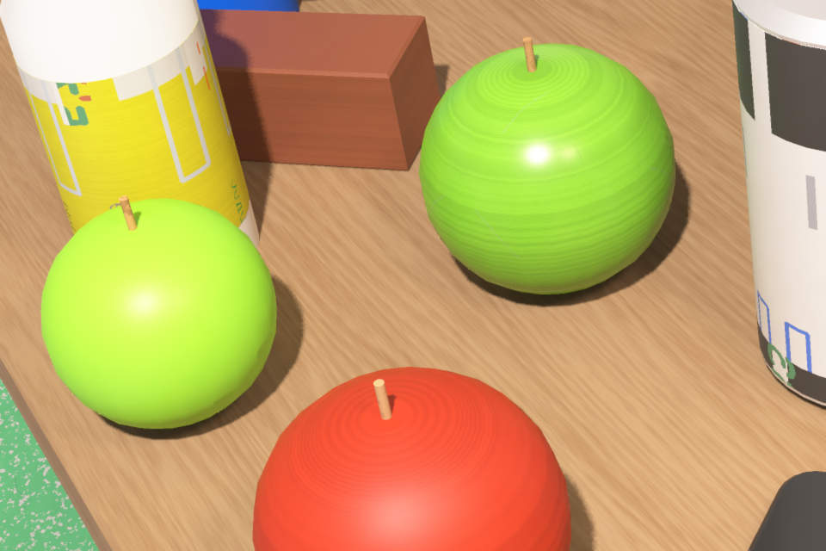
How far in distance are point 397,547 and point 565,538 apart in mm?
47

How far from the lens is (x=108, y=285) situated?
53.8cm

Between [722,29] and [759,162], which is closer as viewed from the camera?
[759,162]

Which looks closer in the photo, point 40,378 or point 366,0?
point 40,378

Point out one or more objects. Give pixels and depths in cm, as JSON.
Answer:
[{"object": "block", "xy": [324, 85], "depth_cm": 64.3}]

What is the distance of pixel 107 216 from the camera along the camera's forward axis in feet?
1.832

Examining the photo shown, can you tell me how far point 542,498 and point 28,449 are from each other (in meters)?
0.893

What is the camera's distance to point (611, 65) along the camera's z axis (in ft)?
1.871

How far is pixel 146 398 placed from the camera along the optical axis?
54.3 cm

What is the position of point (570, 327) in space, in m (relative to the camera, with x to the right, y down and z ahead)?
(0.046, 0.015, 0.580)

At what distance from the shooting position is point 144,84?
57.3cm

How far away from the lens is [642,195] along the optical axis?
558mm

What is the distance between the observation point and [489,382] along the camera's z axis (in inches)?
22.34

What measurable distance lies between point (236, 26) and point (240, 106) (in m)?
0.031

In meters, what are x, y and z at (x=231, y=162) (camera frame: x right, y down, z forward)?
(-0.056, -0.035, 0.613)

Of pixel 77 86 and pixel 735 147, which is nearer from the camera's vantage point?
pixel 77 86

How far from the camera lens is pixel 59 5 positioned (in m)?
0.560
